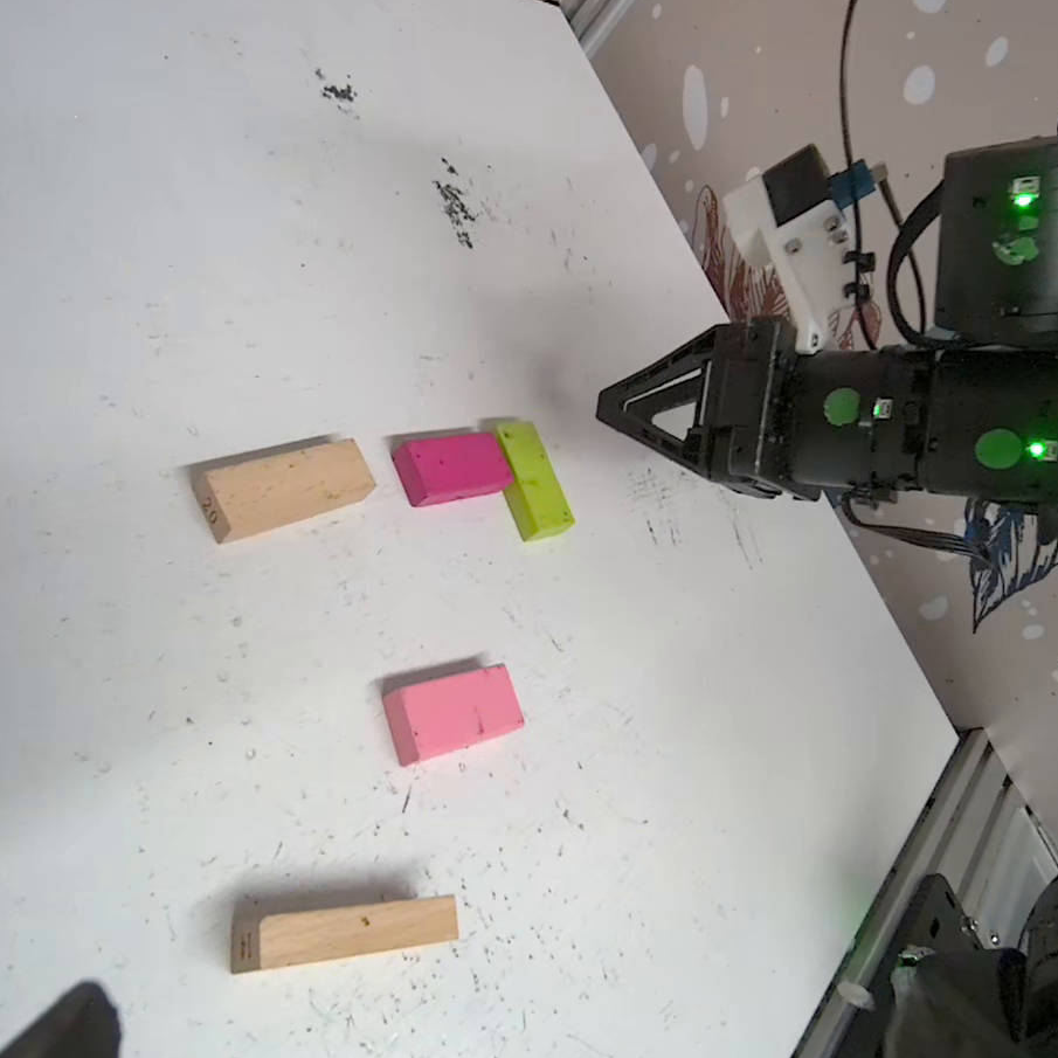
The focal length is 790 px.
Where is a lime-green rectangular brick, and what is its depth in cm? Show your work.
Pixel: (532, 498)
Edges: (504, 423), (550, 534)
Size in the image = √((550 - 504)² + (534 - 423)²) = 120 px
Physical size ≈ 6.2 cm
Depth = focal length · physical size / size in the image = 790 · 6.2 / 120 = 40.8 cm
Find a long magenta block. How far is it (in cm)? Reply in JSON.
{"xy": [447, 469], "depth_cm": 39.0}
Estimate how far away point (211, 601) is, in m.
0.305
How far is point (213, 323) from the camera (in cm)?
35.5
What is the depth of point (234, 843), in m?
0.277
